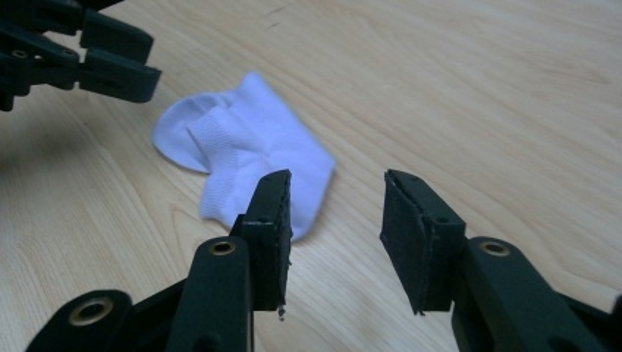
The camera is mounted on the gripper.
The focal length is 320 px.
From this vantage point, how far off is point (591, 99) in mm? 222 mm
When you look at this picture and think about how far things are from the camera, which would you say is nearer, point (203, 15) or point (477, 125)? point (477, 125)
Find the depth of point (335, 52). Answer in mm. 270 mm
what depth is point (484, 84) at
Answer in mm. 237 mm
